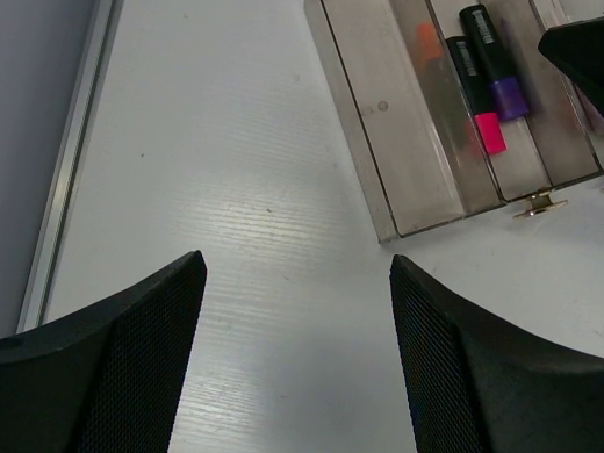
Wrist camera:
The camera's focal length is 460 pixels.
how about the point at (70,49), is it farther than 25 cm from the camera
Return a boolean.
true
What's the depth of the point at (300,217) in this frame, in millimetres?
about 365 mm
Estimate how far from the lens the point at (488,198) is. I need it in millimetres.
about 329 mm
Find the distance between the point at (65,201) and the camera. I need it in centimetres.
about 36.7 cm
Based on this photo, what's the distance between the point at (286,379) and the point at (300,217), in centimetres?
about 12.4 cm
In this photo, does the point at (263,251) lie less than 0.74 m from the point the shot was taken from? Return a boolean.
true
